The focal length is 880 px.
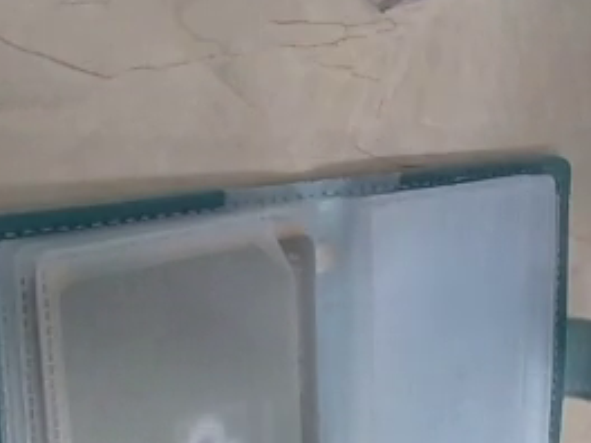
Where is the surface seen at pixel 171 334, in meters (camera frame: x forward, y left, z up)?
(0.147, 0.021, -0.019)

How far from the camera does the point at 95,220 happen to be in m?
0.15

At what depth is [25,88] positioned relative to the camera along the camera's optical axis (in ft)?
0.46

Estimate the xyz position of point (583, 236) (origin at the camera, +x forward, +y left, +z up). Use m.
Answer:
(0.235, -0.075, -0.004)

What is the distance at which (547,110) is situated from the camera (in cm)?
21.9

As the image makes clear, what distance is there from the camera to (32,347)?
13.3cm

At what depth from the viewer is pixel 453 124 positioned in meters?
0.20

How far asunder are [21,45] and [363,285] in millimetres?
80

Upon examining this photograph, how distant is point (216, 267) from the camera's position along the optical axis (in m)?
0.15

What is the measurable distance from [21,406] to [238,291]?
43 millimetres

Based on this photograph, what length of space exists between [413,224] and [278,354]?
4.2cm

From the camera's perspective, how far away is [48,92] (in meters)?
0.14

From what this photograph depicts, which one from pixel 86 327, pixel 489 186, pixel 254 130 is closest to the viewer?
pixel 86 327

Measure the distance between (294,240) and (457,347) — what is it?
0.06m

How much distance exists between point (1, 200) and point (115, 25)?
1.37 inches

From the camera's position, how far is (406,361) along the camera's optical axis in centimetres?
18.9

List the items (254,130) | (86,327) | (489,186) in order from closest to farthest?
(86,327) → (254,130) → (489,186)

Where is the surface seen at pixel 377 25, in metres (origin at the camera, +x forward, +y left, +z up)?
(0.182, -0.016, 0.040)

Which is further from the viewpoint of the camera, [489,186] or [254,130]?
[489,186]

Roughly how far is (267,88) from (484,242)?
6.4cm

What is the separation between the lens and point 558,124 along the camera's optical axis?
0.22m

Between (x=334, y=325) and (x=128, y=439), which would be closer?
(x=128, y=439)
